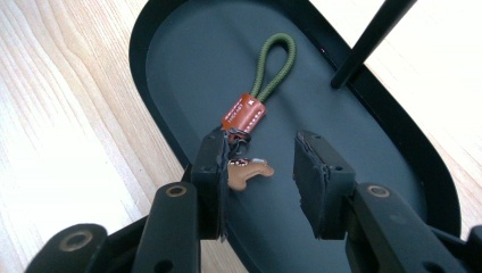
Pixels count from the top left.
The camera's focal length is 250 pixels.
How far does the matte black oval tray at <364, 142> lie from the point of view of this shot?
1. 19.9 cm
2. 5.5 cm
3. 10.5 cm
1
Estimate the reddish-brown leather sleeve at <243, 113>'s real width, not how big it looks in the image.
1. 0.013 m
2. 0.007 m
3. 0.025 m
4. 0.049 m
3
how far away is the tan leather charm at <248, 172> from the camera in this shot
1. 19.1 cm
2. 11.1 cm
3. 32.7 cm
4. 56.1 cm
1
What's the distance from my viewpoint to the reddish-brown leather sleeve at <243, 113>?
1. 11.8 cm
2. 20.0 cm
2
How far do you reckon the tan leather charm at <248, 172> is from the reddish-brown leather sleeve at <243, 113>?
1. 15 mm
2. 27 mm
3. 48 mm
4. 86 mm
3
